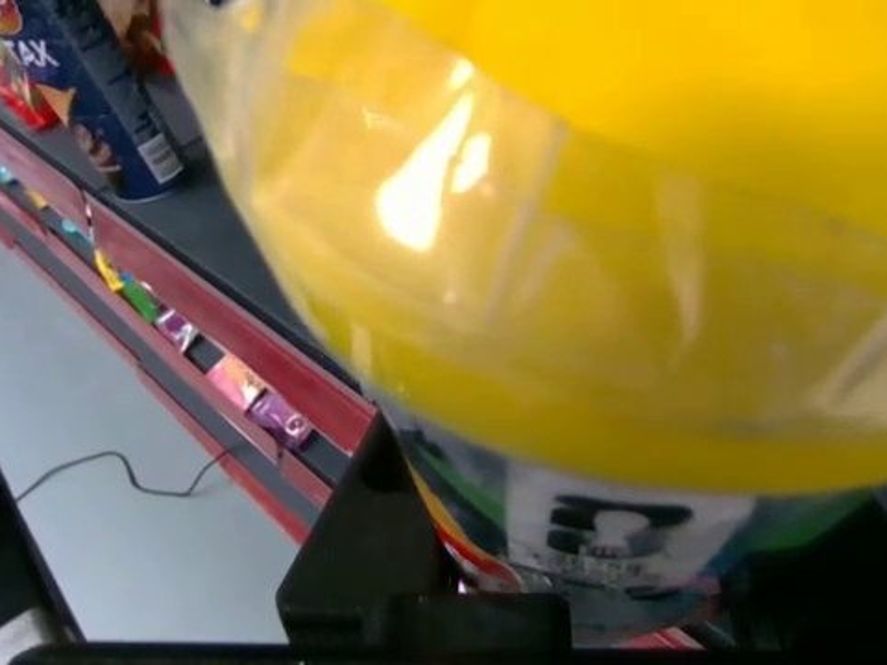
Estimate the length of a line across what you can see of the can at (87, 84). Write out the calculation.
Actual size ≈ 6.2 cm
Edges: (54, 109), (123, 59)
Apparent size = √((123 − 54)² + (109 − 59)²) = 85 px
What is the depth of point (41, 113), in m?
0.60
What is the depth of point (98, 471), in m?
1.41
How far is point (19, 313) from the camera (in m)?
1.74
